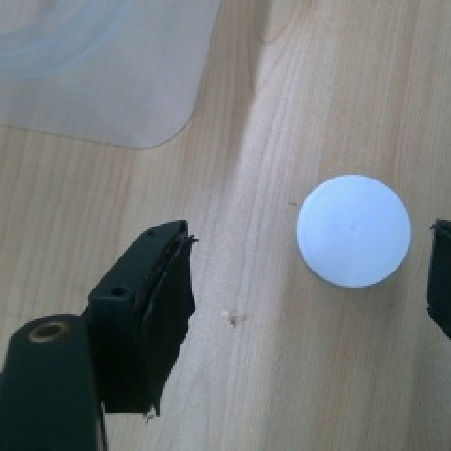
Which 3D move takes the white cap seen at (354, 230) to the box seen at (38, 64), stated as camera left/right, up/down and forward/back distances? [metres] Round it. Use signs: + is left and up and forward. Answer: (0.10, 0.05, -0.03)
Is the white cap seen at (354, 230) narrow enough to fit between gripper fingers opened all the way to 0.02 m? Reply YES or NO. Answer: NO
